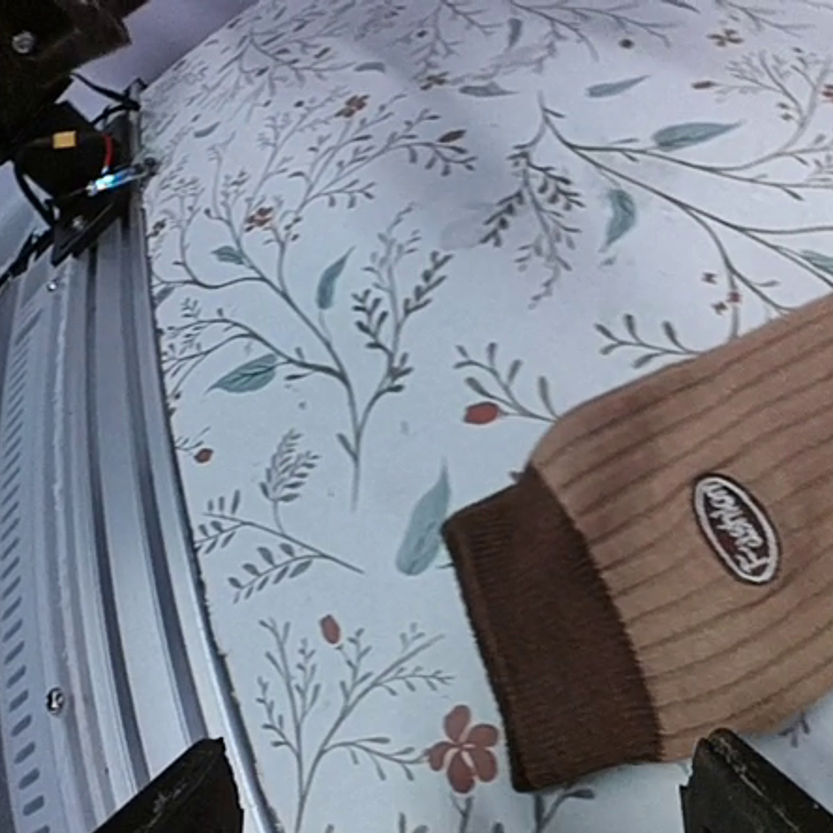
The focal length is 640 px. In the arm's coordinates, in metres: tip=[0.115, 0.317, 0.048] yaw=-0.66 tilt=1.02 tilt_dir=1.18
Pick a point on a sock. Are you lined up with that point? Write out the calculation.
Sock: at (734, 526)
Spot straight below the gripper: (522, 773)
Error right in the image ≈ 0.049 m
Error up in the image ≈ 0.044 m
Image right, in the arm's axes = (cos(yaw), sin(yaw)) = (cos(-0.66), sin(-0.66)) = (0.790, -0.613)
Image up, in the arm's axes = (-sin(yaw), cos(yaw)) = (0.613, 0.790)
Move = error right * image right + error up * image up = 0.049 * (0.790, -0.613) + 0.044 * (0.613, 0.790) = (0.066, 0.005) m
Target = tip + move = (0.115, 0.317) + (0.066, 0.005) = (0.181, 0.322) m
Length of the move = sqrt(0.066^2 + 0.005^2) = 0.066 m
Lined up (within 0.02 m)? 0.066 >= 0.02, so no
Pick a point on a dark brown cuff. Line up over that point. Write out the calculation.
Dark brown cuff: at (561, 666)
Spot straight below the gripper: (522, 773)
Error right in the image ≈ 0.010 m
Error up in the image ≈ 0.021 m
Image right, in the arm's axes = (cos(yaw), sin(yaw)) = (cos(-0.66), sin(-0.66)) = (0.790, -0.613)
Image up, in the arm's axes = (-sin(yaw), cos(yaw)) = (0.613, 0.790)
Move = error right * image right + error up * image up = 0.010 * (0.790, -0.613) + 0.021 * (0.613, 0.790) = (0.021, 0.010) m
Target = tip + move = (0.115, 0.317) + (0.021, 0.010) = (0.136, 0.327) m
Length of the move = sqrt(0.021^2 + 0.010^2) = 0.023 m
Lined up before moving (within 0.02 m)? 0.023 >= 0.02, so no
